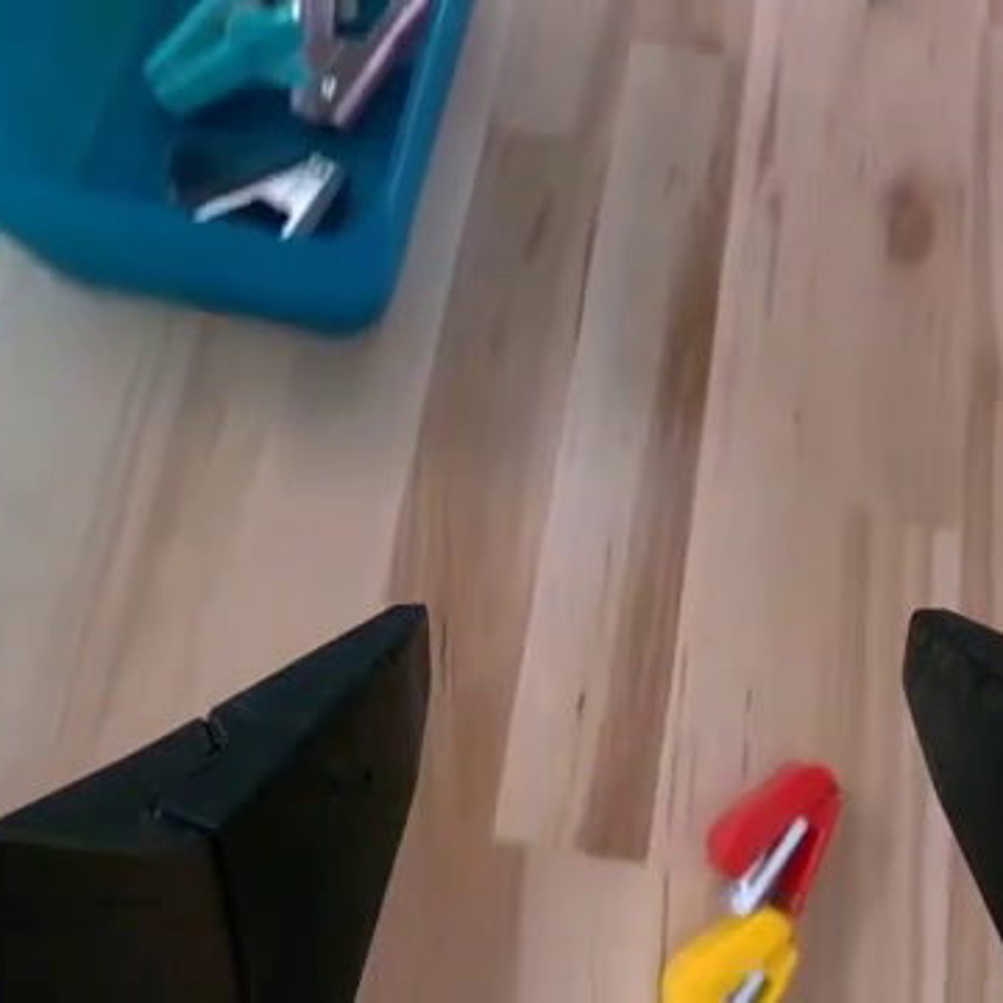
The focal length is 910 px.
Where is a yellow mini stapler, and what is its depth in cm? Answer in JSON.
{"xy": [736, 962], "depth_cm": 23.4}
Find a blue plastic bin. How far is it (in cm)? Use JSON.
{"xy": [18, 112], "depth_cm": 26.3}
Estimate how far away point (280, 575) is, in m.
0.264
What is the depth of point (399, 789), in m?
0.095
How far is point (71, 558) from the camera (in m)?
0.258
